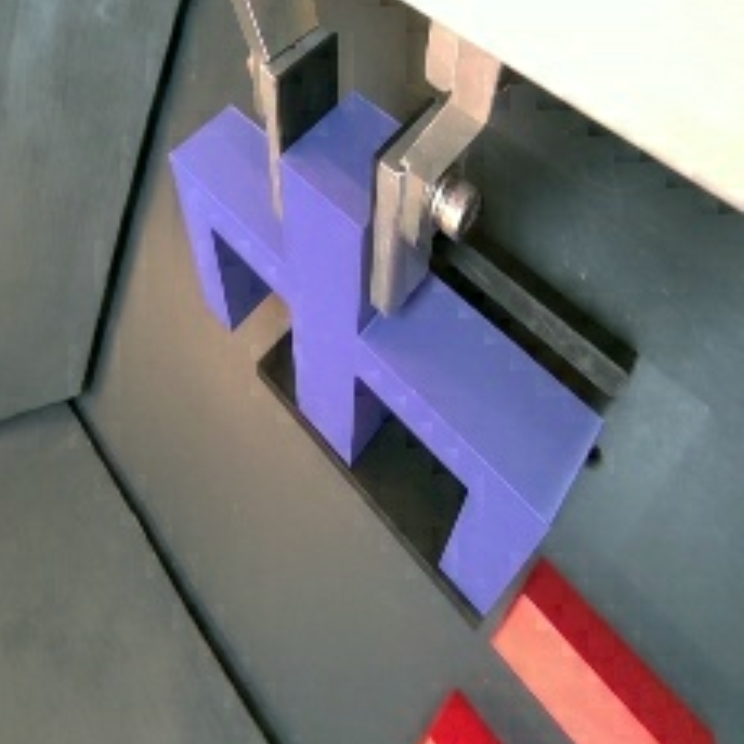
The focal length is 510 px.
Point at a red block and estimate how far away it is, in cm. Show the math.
Location: (570, 657)
Endpoints: (560, 724), (633, 654)
Size in the image = sqrt((633 - 560)**2 + (724 - 654)**2) = 101 px
Physical size ~ 3.4 cm
Depth = focal length * physical size / size in the image = 510 * 3.4 / 101 = 17.2 cm
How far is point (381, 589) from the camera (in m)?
0.240
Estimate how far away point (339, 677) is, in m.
0.257
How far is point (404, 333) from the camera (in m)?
0.150
